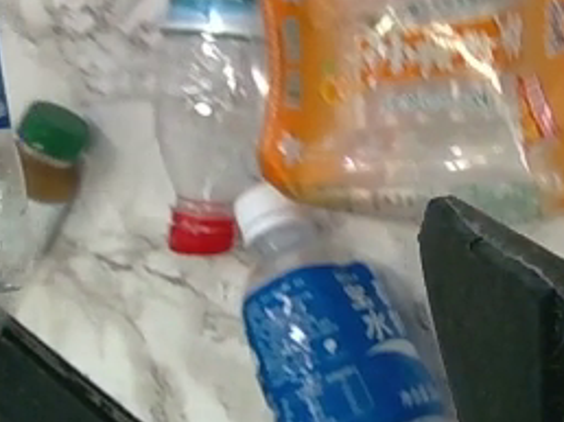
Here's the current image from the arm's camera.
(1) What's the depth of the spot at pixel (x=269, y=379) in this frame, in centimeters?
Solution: 35.0 centimeters from the camera.
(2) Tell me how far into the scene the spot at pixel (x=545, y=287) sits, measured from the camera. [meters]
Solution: 0.103 meters.
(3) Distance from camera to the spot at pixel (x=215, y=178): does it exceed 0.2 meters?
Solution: yes
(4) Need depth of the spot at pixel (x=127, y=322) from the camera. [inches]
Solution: Roughly 19.0 inches.
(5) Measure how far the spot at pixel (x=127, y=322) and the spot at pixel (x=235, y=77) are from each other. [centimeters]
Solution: That's roughly 17.1 centimeters.
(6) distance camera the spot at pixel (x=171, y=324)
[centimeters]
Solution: Roughly 46.4 centimeters from the viewpoint.
